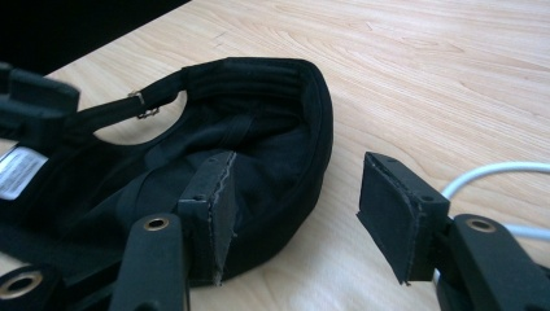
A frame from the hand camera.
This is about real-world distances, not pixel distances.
What distance separates pixel (406, 160) from pixel (393, 127)? Reply in plain English.
=> Pixel (393, 127) lies at a distance from pixel (406, 160) of about 1.3 inches.
Tell me how far it is between pixel (413, 106) and pixel (394, 49). Reply in plain English.
=> From pixel (413, 106) to pixel (394, 49) it is 3.5 inches.
I need to know which of pixel (393, 127) and pixel (394, 49) is farther from the camera. Reply in plain English.
=> Comparing how far pixel (393, 127) and pixel (394, 49) are from the camera, the farther is pixel (394, 49).
So how far away from us is pixel (339, 126) in this picture? Reply in plain English.
=> The distance between the lens and pixel (339, 126) is 9.1 inches.
Compare pixel (478, 154) with pixel (143, 153): which one is closer to the camera? Reply in plain English.
=> Between pixel (478, 154) and pixel (143, 153), the one more in the foreground is pixel (478, 154).
What's the camera's distance to pixel (406, 160)? Reply in plain English.
=> Pixel (406, 160) is at a depth of 7.9 inches.
I'd like the distance from the camera to pixel (413, 106). Reply in plain English.
=> The estimated depth of pixel (413, 106) from the camera is 9.2 inches.
